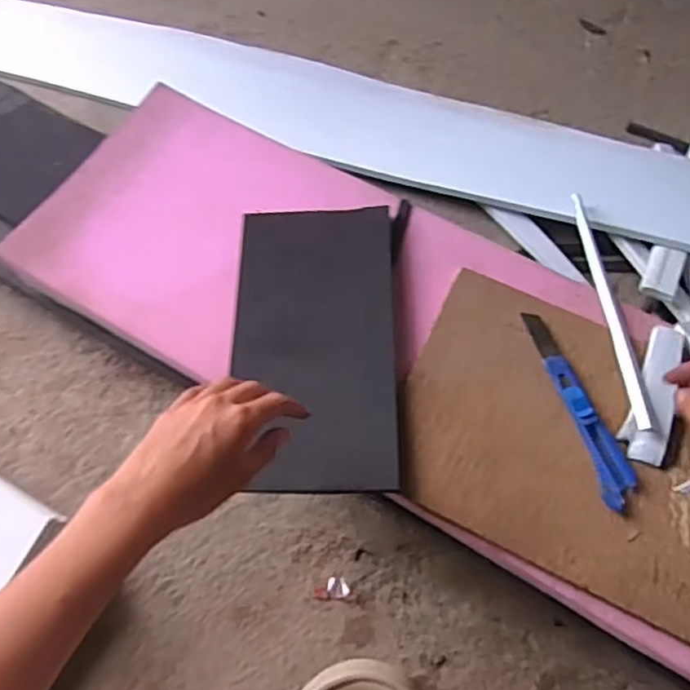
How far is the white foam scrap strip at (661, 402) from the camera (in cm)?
57.1
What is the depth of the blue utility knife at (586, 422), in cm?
57.2
